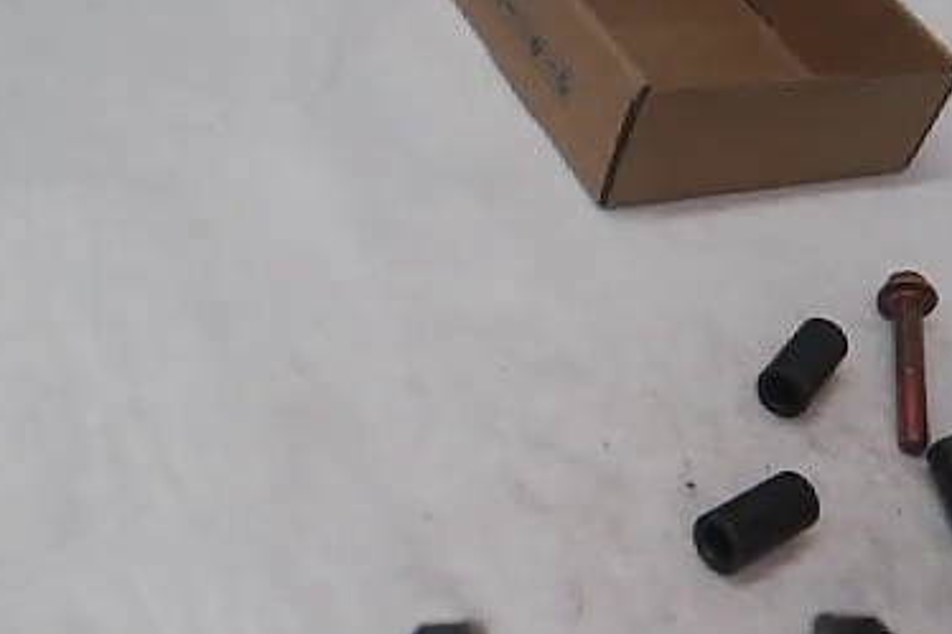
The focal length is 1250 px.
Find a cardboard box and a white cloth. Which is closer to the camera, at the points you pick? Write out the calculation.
Cardboard box: pixel (678, 21), depth ≈ 53.3 cm
White cloth: pixel (248, 360), depth ≈ 34.3 cm
Comparison: 34.3 < 53.3
Closer to the camera: white cloth
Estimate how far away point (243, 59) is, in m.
0.437
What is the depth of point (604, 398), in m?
0.373
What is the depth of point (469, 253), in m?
0.401
